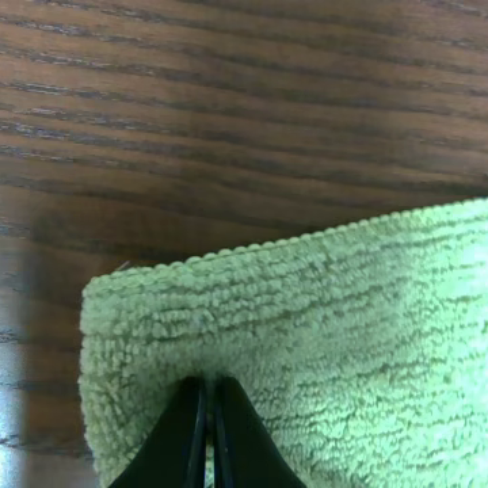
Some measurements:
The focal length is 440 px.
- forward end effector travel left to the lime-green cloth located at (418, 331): 9 mm
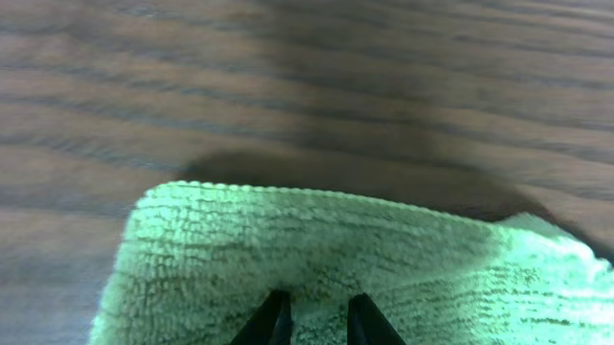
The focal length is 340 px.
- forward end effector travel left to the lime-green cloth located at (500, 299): 8 mm
